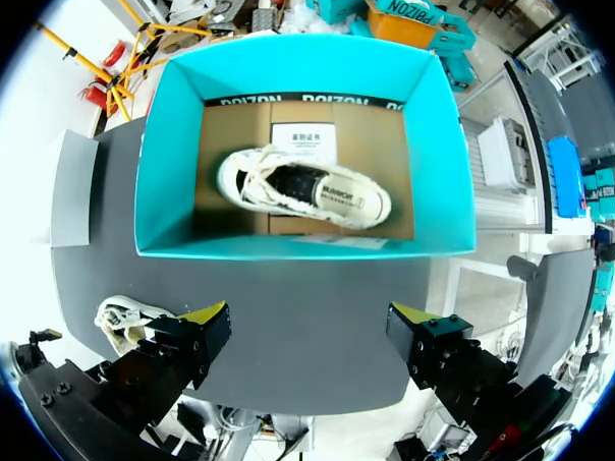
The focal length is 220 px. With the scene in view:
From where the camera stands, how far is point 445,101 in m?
0.211

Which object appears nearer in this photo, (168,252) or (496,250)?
(168,252)

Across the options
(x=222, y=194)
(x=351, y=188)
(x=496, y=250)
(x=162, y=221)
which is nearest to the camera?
(x=162, y=221)

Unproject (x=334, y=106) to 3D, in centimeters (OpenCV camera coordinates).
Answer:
(4.8, -22.5, 34.3)

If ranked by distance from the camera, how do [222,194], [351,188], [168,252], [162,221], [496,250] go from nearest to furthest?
[168,252]
[162,221]
[351,188]
[222,194]
[496,250]

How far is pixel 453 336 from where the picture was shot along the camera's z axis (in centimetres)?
6.4

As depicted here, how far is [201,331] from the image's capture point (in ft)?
0.253

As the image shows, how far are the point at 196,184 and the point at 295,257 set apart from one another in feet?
0.865

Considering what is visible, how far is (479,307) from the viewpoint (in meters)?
1.022

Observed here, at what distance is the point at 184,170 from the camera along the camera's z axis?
304 mm

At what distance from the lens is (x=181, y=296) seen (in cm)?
35.0

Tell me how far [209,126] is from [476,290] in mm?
1541

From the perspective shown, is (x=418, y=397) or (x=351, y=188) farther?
(x=418, y=397)

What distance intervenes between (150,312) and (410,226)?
0.543 m

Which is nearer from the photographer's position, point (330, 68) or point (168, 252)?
point (168, 252)

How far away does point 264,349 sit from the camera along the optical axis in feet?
1.152

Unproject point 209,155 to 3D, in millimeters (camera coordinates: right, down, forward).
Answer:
(-177, -136, 344)

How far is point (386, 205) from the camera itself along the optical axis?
0.301 meters

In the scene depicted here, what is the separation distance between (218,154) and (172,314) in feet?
1.073

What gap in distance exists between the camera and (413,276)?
13.78 inches

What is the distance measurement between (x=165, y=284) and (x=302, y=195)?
322mm

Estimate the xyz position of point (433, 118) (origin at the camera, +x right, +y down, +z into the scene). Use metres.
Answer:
(0.186, -0.167, 0.249)

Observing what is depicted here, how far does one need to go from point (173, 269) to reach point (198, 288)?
6.4 cm
